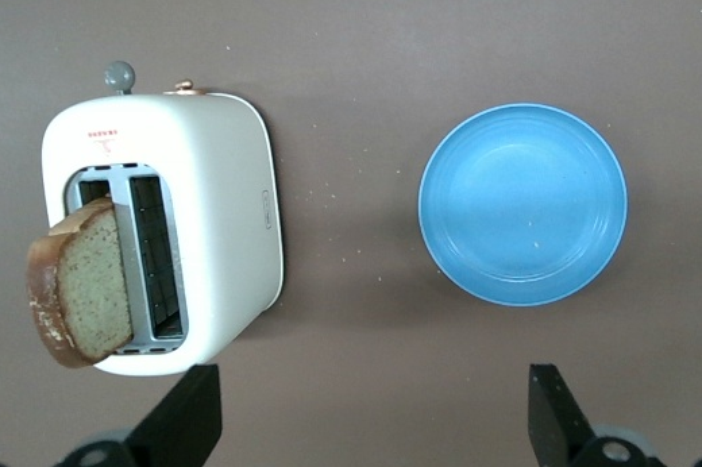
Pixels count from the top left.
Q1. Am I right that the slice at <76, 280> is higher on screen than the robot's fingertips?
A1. Yes

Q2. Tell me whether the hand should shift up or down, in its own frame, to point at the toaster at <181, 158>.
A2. Up

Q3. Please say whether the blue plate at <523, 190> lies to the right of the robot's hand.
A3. Yes

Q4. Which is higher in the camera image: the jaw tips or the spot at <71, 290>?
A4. The spot at <71, 290>

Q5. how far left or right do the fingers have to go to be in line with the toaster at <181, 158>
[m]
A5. Left by 0.160 m

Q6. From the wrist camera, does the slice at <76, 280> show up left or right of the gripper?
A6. Left

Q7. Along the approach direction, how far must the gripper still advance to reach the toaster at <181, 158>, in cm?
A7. Approx. 22.9 cm

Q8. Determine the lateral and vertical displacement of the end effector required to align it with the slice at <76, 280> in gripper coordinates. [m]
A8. Left by 0.216 m, down by 0.024 m

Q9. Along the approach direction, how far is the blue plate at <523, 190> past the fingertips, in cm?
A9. Approx. 35.7 cm

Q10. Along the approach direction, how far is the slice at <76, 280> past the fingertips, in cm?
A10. Approx. 18.6 cm

